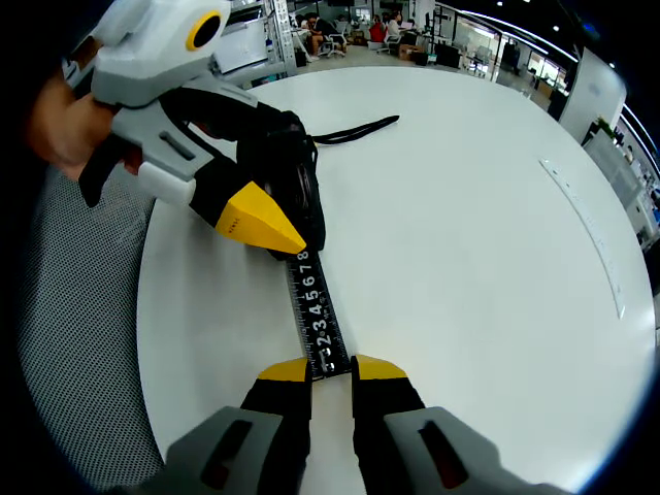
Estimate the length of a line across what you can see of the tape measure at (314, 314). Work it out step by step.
Actual size ≈ 2.3 cm
Edge pixels: (296, 320), (333, 309)
Size in the image = sqrt((333 - 296)^2 + (320 - 309)^2) = 39 px
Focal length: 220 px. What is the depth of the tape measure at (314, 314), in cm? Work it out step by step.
Depth = focal length * actual size / size in the image = 220 * 2.3 / 39 = 13.0 cm
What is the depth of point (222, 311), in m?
0.145
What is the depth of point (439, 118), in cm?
25.4
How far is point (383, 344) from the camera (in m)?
0.128
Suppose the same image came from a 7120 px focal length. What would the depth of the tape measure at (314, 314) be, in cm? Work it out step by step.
Depth = focal length * actual size / size in the image = 7120 * 2.3 / 39 = 419.9 cm
